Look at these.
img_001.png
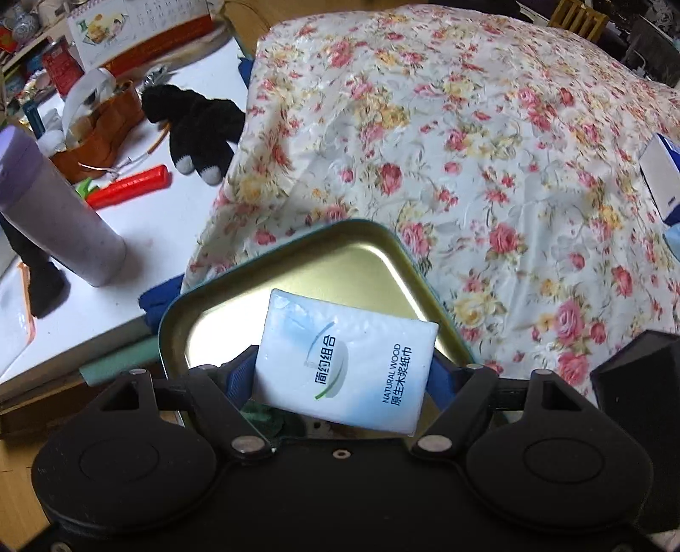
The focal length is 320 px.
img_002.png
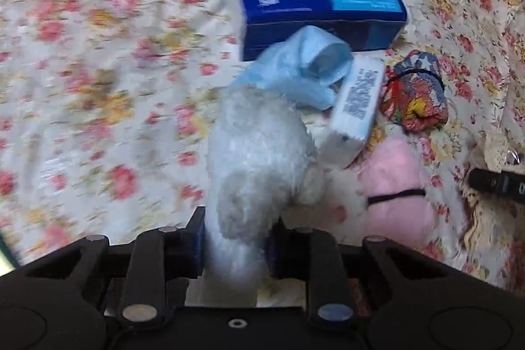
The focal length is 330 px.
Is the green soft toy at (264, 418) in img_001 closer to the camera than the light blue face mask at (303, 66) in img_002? yes
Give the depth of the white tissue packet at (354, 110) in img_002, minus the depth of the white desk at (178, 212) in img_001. -8.0 centimeters
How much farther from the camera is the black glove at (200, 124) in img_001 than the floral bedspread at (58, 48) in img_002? 5.0 centimeters
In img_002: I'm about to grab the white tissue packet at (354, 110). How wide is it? 2.8 centimeters
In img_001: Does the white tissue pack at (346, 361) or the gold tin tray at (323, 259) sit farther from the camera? the gold tin tray
